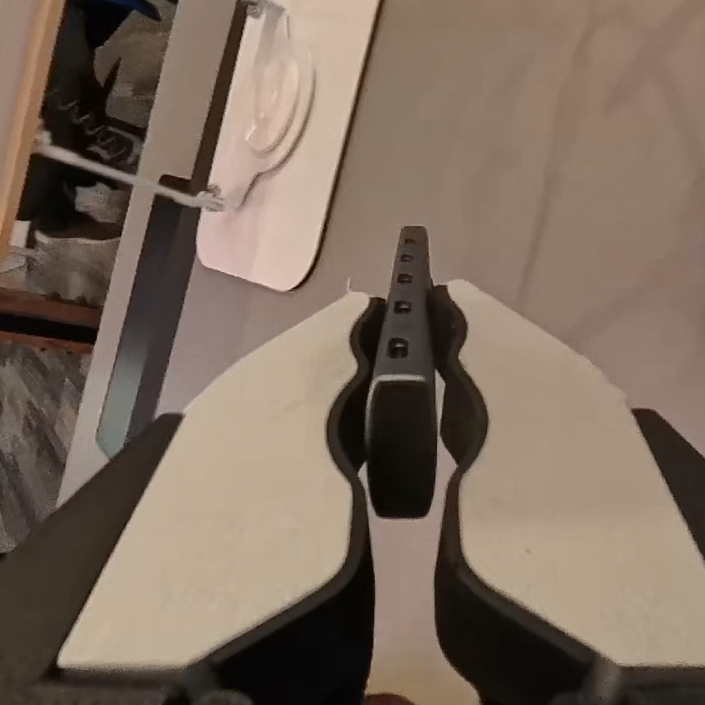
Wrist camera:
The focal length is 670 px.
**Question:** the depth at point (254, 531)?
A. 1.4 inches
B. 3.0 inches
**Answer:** B

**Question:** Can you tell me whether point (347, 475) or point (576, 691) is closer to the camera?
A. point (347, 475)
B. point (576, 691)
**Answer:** B

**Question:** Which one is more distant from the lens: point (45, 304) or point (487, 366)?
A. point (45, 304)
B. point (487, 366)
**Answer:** A

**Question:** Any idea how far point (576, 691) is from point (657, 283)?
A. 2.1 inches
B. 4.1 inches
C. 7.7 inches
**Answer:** C

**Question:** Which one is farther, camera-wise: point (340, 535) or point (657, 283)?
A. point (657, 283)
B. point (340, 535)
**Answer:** A

